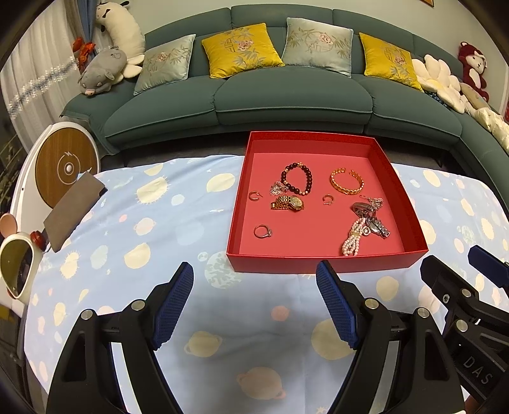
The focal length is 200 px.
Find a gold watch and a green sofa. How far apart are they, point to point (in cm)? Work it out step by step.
Gold watch: pixel (288, 202), depth ≈ 27.3 cm
Green sofa: pixel (286, 95), depth ≈ 69.9 cm
Gap in the image plane ≈ 47.8 cm
Depth gap = 69.9 − 27.3 = 42.6 cm
Total distance = √(gap in the image plane² + depth gap²) = √(47.8² + 42.6²) = 64.0 cm
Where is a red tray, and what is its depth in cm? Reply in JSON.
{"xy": [302, 228], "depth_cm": 26.2}
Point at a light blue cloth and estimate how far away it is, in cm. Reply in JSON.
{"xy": [134, 242], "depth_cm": 26.8}
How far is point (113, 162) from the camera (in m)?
1.15
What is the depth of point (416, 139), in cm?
72.6
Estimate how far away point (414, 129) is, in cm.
66.2
